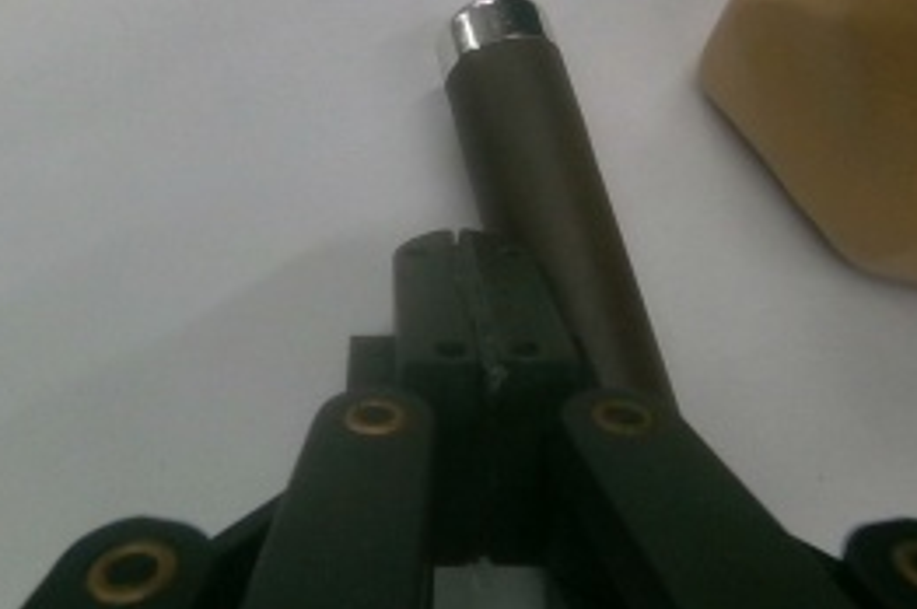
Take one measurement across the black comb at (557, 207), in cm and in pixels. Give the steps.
Actual size ≈ 1.5 cm
Edges: (491, 230), (607, 191)
Apparent size = sqrt((607 - 491)^2 + (230 - 191)^2) = 122 px
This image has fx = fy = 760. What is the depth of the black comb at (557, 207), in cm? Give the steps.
Depth = focal length * actual size / apparent size = 760 * 1.5 / 122 = 9.3 cm
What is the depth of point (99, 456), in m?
0.103
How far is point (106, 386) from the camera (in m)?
0.107
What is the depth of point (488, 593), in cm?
9.5
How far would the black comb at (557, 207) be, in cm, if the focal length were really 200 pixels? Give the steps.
Depth = focal length * actual size / apparent size = 200 * 1.5 / 122 = 2.5 cm
